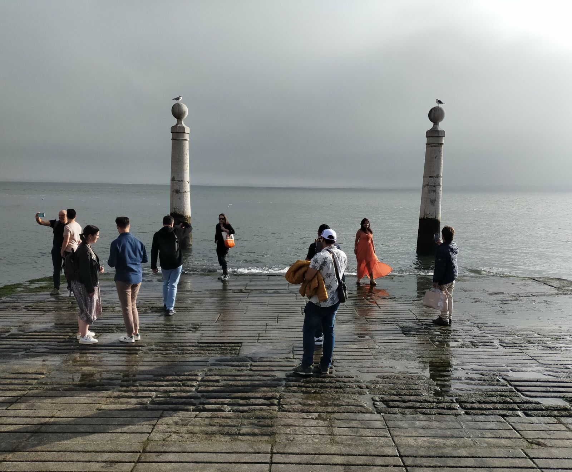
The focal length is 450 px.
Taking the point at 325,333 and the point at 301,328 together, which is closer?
the point at 325,333

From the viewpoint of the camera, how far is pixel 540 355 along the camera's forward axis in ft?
22.4

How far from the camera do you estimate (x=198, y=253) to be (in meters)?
24.9

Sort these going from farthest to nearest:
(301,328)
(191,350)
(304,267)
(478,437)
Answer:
1. (301,328)
2. (191,350)
3. (304,267)
4. (478,437)

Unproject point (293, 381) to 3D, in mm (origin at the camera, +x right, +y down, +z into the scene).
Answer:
(93, 1843, 5637)

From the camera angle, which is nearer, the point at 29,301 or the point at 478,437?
the point at 478,437

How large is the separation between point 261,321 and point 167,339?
192 centimetres

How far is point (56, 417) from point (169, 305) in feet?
14.3

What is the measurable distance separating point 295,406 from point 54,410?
2.60 m

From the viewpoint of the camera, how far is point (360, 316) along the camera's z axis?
902 centimetres

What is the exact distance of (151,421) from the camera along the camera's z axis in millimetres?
4570

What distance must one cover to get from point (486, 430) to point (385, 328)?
147 inches

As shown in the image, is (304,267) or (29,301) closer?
(304,267)

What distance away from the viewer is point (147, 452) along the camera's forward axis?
4020 millimetres

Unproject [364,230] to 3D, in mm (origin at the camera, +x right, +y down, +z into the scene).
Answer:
(2154, -147, 12164)

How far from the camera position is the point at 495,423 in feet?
15.3

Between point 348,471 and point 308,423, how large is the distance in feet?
2.75

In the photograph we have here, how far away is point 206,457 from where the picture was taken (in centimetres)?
396

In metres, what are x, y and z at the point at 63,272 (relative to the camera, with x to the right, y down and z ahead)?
(-8.87, 1.45, 17.70)

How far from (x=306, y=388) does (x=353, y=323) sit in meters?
3.22

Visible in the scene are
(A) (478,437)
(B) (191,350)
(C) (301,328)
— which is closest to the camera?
(A) (478,437)

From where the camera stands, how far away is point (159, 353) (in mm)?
6652

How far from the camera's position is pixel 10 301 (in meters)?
9.82
